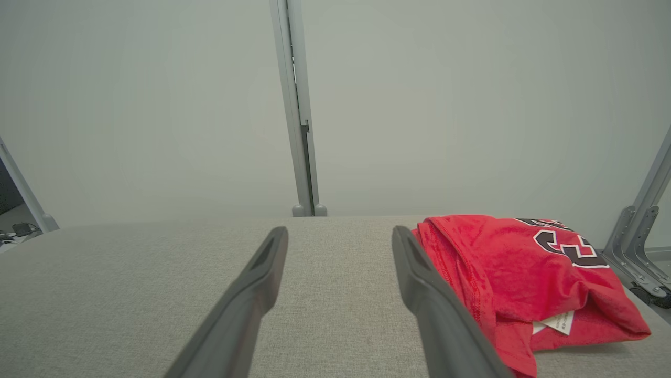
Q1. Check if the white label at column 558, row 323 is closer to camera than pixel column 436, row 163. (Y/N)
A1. Y

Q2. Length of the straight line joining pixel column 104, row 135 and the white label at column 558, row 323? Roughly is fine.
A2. approximately 115 cm

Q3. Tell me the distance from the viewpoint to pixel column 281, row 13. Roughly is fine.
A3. approximately 64 cm

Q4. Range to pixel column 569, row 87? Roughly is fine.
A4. approximately 64 cm

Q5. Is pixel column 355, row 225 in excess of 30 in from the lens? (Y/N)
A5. N

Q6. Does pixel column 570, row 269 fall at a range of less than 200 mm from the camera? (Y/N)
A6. N

